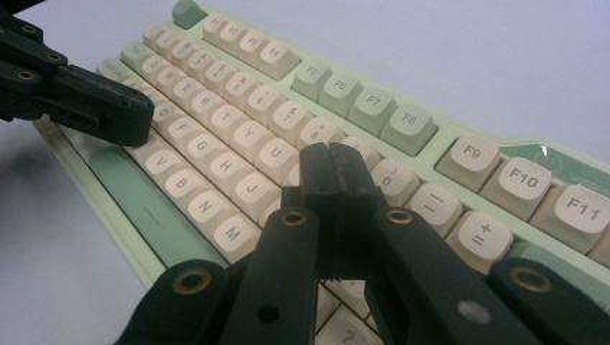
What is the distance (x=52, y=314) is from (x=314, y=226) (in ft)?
0.497

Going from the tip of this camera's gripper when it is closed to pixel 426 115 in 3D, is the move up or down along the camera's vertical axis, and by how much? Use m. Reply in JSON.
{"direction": "up", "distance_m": 0.030}

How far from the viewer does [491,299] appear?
0.050 meters

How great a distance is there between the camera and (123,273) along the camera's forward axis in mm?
152

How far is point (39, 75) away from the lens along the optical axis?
13.4cm

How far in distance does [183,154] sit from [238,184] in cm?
4.0

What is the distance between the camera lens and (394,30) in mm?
233

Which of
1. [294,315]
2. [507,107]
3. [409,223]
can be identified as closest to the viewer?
[294,315]

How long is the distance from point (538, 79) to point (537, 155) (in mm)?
95

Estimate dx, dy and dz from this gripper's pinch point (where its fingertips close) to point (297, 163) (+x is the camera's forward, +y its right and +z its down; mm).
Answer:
(25, -12, -11)

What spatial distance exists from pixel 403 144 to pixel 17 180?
231 millimetres

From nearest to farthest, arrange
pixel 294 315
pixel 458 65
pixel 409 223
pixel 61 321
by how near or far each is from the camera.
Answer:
1. pixel 294 315
2. pixel 409 223
3. pixel 61 321
4. pixel 458 65

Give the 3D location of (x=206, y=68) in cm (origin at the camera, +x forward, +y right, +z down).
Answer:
(18.1, -5.7, -6.1)

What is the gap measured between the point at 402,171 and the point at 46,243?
0.186 metres

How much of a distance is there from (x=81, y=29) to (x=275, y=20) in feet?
0.613

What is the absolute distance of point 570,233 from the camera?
0.102 m

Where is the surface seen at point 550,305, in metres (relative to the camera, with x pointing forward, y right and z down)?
(0.051, 0.041, 0.022)

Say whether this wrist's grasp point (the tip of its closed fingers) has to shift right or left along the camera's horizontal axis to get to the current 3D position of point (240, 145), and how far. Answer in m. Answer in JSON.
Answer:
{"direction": "left", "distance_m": 0.039}

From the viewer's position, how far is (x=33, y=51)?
0.132m

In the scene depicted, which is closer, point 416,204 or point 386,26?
point 416,204

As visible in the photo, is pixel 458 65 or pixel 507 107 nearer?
pixel 507 107

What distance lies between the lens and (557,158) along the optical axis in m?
0.121

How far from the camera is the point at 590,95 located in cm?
17.5

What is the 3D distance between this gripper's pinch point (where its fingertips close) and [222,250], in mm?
48

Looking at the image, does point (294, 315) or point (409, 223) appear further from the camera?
point (409, 223)

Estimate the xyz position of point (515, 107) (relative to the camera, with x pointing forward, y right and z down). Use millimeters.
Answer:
(178, 121, -38)

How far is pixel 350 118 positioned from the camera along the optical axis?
148mm
